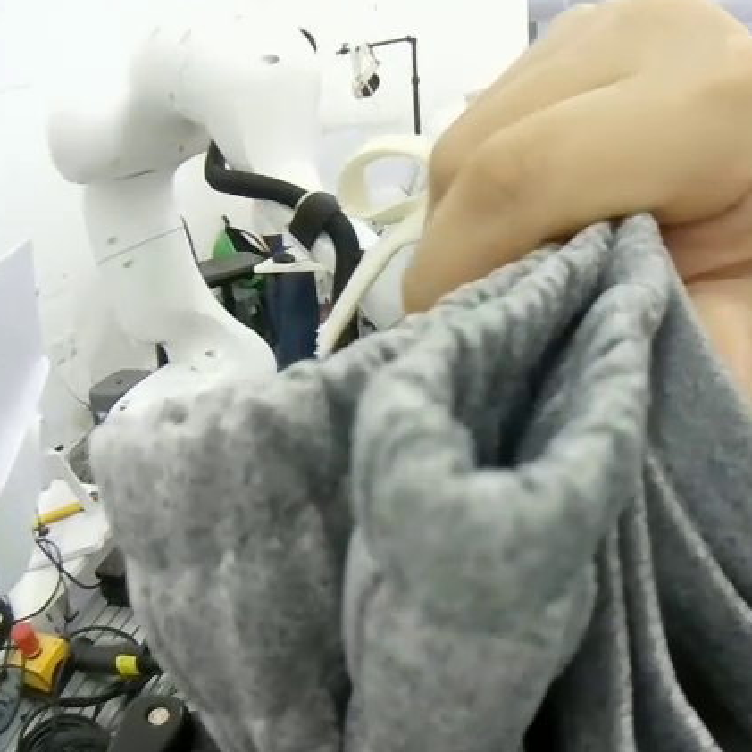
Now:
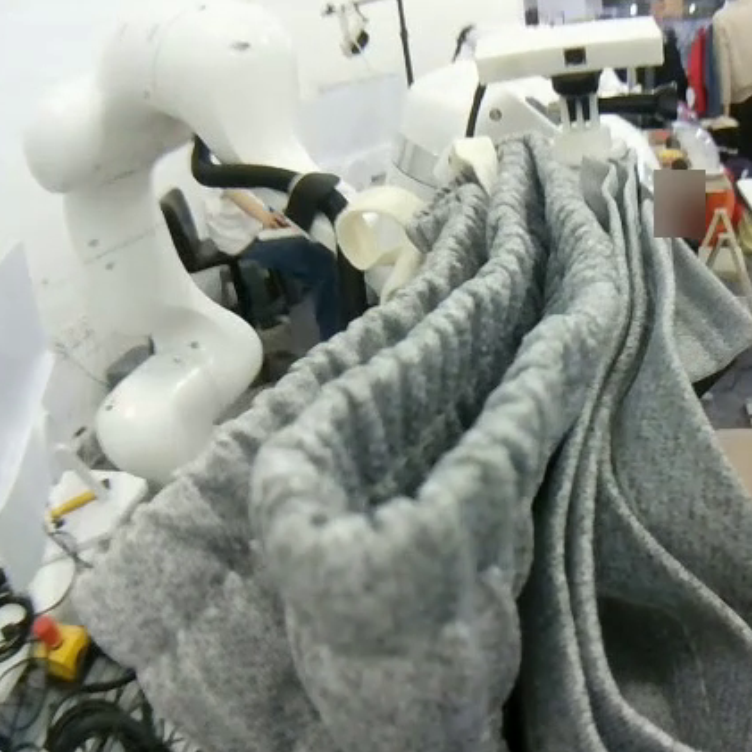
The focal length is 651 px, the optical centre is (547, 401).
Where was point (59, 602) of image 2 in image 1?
[40, 611]
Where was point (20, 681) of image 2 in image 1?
out of view
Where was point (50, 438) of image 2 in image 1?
[43, 443]
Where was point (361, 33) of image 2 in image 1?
[373, 75]
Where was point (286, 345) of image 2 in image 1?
hidden
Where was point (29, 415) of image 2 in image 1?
[24, 415]
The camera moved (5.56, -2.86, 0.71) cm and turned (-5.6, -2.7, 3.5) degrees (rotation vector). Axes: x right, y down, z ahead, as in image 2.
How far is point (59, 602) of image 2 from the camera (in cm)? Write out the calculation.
Same point in image 1: (40, 611)
Lens distortion: too large to triangulate
Estimated depth ≈ 73.9 cm
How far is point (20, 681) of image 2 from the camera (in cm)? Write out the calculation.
Same point in image 1: out of view, so can't triangulate
Estimated depth ≈ 64.1 cm
